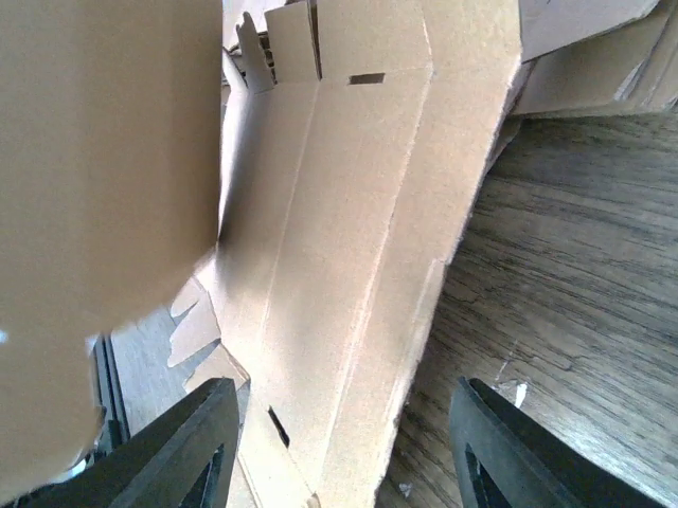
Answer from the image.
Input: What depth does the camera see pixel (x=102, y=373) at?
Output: 541 millimeters
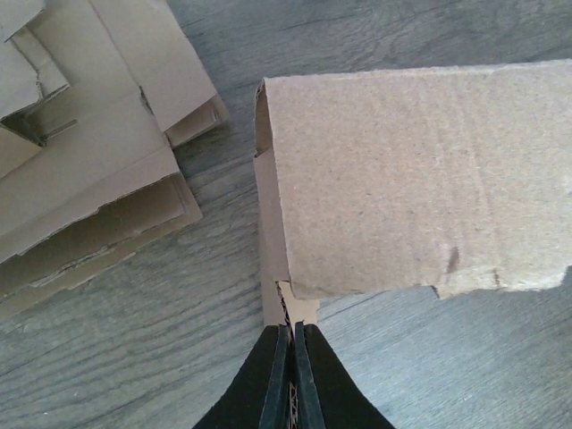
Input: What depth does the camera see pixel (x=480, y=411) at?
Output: 302 millimeters
